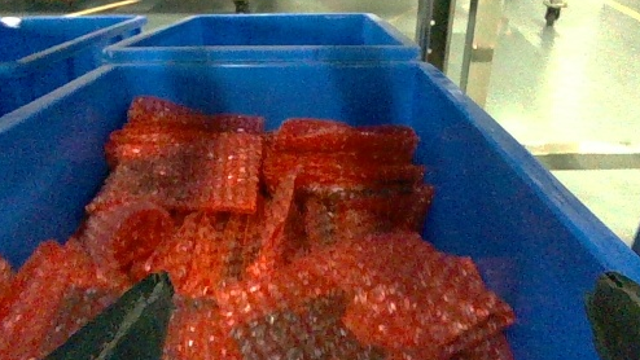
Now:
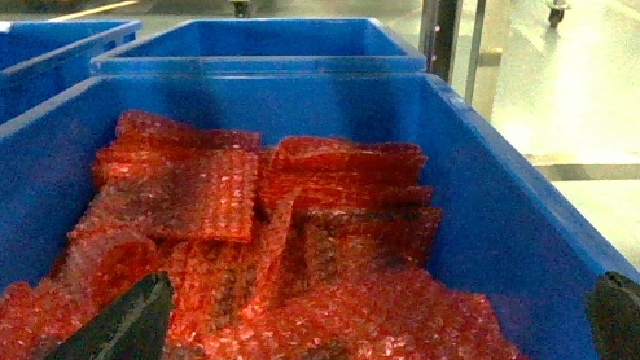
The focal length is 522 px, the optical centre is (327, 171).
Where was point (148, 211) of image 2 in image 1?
[160, 187]
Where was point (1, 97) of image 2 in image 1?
[17, 85]
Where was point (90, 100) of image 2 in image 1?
[103, 85]
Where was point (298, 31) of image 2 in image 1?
[298, 26]
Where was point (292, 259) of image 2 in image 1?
[294, 230]
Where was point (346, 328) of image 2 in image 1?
[344, 279]
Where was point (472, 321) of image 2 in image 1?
[456, 272]
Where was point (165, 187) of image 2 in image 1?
[175, 165]
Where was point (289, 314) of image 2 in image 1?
[292, 269]
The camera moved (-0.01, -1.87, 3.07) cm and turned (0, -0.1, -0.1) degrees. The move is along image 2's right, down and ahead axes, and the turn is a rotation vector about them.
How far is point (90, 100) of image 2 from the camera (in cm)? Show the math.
Match in image 1: (103, 85)
Lens distortion: small
With the camera's turn undone = (103, 85) rotated by (0, 0.1, 0.1) degrees = (104, 85)
Parallax in y = 85 − 100 = -15 px
Pixels from centre = 85 − 171 = -86 px
Depth = (focal length × move down − pixels from centre × move ahead) / parallax = (522 × (-1.87) − (-86) × 3.07) / (-15) = (-976.14 − (-264.02)) / (-15) = -712.12 / (-15) = 47.5 cm
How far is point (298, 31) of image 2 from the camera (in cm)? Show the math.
Match in image 1: (298, 26)
Lens distortion: small
With the camera's turn undone = (298, 26) rotated by (0, 0.1, 0.1) degrees = (299, 26)
Parallax in y = 26 − 31 = -5 px, too small to triangulate
Depth by eye ≈ 94.7 cm
